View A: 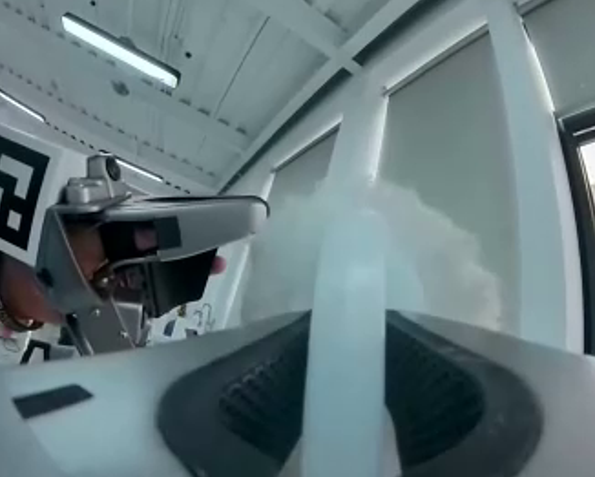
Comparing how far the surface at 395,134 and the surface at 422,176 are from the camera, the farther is the surface at 395,134.
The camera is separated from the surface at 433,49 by 1.10 metres.
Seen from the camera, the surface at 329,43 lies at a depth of 1.42 metres.
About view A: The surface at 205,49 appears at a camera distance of 1.97 metres.
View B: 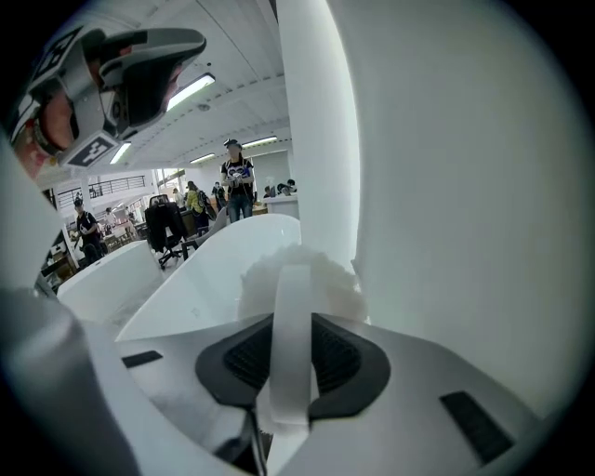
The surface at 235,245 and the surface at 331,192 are 0.82 metres apart.
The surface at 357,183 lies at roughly 0.33 metres from the camera.
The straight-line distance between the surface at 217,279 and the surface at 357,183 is 0.93 metres.
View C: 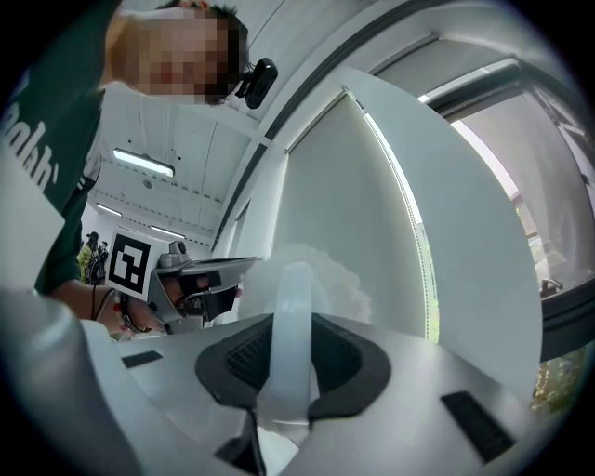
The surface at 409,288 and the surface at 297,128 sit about 1.42 metres from each other.
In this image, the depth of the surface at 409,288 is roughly 0.24 metres.
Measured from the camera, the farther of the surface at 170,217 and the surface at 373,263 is the surface at 170,217.
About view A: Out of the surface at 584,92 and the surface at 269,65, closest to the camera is the surface at 584,92.
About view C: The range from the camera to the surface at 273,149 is 1.23 metres.
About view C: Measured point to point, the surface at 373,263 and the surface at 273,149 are 1.39 metres apart.
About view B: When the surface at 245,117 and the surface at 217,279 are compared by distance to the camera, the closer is the surface at 217,279.
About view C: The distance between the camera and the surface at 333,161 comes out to 0.62 metres.
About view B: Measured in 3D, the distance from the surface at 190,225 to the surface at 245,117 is 3.03 metres.
